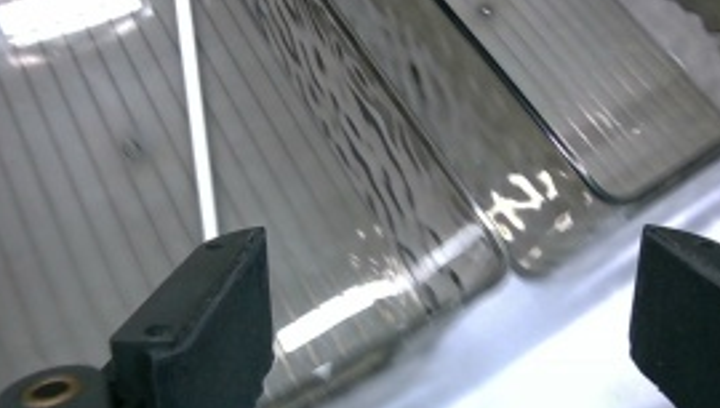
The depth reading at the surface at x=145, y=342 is 6.8 centimeters.
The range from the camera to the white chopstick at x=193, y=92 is 26.0 centimeters.
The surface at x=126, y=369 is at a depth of 6.9 centimeters.
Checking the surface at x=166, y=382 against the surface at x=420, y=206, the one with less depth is the surface at x=166, y=382.
